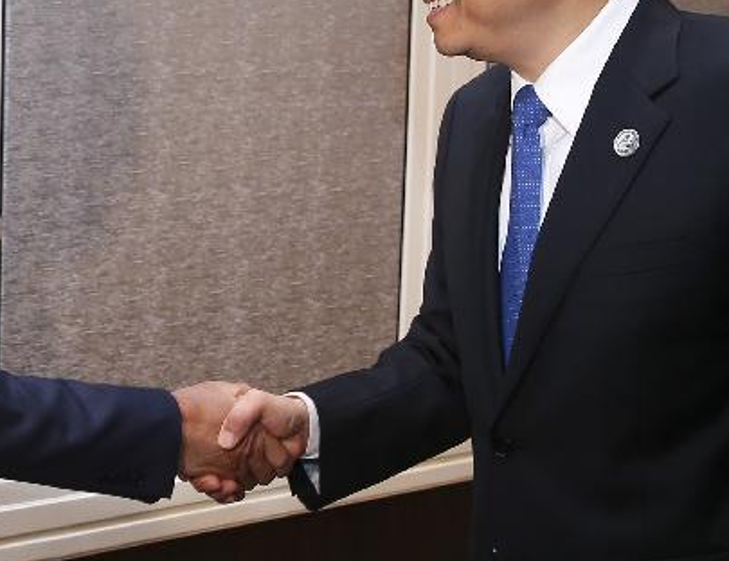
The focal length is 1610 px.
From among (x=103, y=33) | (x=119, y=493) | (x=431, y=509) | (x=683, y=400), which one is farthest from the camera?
(x=431, y=509)

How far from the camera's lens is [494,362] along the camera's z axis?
176 cm

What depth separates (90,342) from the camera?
116 inches

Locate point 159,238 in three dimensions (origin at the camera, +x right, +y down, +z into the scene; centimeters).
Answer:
(-39, -8, 303)

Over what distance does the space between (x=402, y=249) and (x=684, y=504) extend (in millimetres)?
1879

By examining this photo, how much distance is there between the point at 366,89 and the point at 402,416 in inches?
51.2

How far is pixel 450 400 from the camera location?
221cm

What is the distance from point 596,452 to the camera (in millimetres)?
1652

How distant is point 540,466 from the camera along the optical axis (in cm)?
170

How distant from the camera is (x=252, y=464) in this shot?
2214 millimetres

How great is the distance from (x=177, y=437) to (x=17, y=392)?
0.66ft

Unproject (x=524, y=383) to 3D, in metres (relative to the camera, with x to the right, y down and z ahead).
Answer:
(0.17, 0.11, 1.70)

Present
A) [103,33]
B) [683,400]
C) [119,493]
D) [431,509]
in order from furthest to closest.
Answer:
[431,509]
[103,33]
[119,493]
[683,400]

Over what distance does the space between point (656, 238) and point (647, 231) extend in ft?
0.04

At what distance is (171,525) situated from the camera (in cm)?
313

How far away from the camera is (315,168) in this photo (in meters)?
3.27

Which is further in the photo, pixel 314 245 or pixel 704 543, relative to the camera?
pixel 314 245

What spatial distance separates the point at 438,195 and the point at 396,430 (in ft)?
1.17

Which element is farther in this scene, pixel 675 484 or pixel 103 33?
pixel 103 33

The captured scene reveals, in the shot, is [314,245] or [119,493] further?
[314,245]

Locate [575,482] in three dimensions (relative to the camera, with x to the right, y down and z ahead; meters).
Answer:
(0.22, 0.21, 1.67)

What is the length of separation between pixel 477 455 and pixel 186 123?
1.36 m

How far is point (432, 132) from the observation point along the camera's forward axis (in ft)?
11.4
